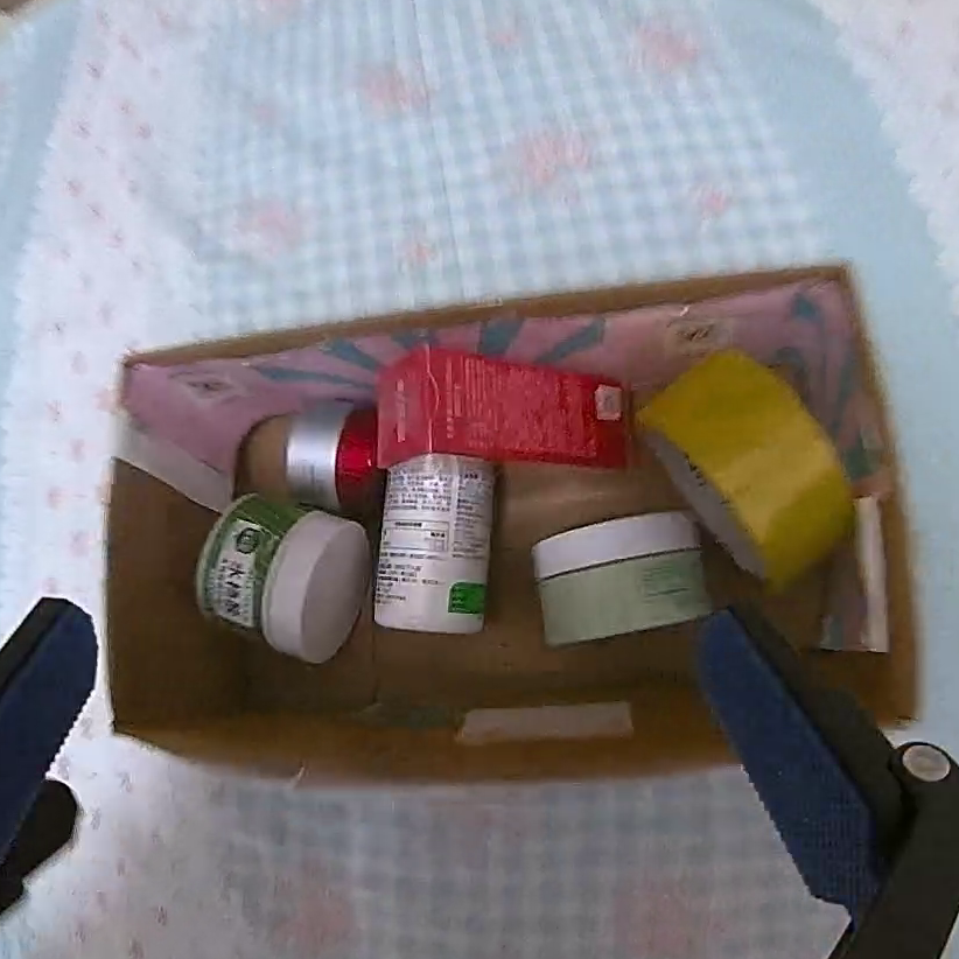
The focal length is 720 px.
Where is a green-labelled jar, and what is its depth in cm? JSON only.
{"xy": [280, 575], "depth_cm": 29.6}
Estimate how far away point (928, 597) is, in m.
0.25
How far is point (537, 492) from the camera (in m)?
0.32
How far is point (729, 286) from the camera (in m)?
0.24
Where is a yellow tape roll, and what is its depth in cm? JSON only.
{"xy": [760, 464], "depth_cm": 22.1}
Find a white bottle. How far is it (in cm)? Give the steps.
Position in the image: (434, 540)
Edge pixels: (379, 538), (491, 549)
Span in the image = sqrt((491 - 379)^2 + (549 - 538)^2) = 113 px
Physical span: about 4.9 cm
Distance = focal length * physical span / span in the image = 720 * 4.9 / 113 = 31.2 cm
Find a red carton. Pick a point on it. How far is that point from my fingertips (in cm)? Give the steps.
Where the fingertips would meet: pixel (394, 593), depth: about 12.9 cm
Red carton: pixel (501, 407), depth: about 27.7 cm
Forward = object depth - fingertip depth = 27.7 - 12.9 = 14.8 cm
Right of the fingertips: about 4.2 cm
Down from the fingertips: about -3.2 cm
Distance = sqrt(forward^2 + right^2 + down^2) = sqrt(14.8^2 + 4.2^2 + (-3.2)^2) = 15.7 cm
